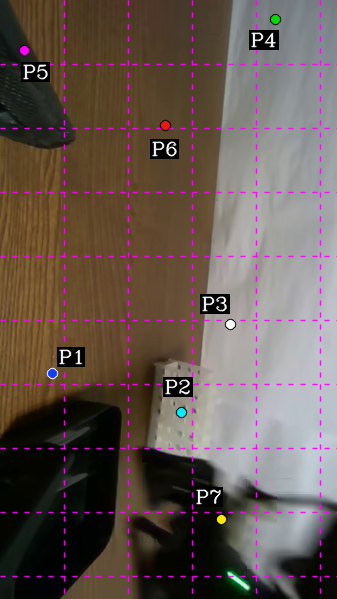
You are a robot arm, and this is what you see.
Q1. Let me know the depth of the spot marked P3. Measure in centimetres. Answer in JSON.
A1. {"value_cm": 62.3}

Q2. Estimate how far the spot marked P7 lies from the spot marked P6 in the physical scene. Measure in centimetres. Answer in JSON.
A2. {"value_cm": 47.7}

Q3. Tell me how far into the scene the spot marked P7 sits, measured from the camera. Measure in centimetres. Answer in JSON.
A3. {"value_cm": 26.0}

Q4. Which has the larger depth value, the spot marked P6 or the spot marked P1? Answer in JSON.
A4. {"value": "spot marked P6"}

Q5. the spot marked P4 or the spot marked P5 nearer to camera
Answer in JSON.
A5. {"value": "spot marked P5"}

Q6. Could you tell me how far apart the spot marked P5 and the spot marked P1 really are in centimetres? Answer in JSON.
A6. {"value_cm": 30.0}

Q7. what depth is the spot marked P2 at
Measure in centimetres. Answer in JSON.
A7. {"value_cm": 47.5}

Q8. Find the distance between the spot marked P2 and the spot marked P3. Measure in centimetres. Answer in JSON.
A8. {"value_cm": 22.1}

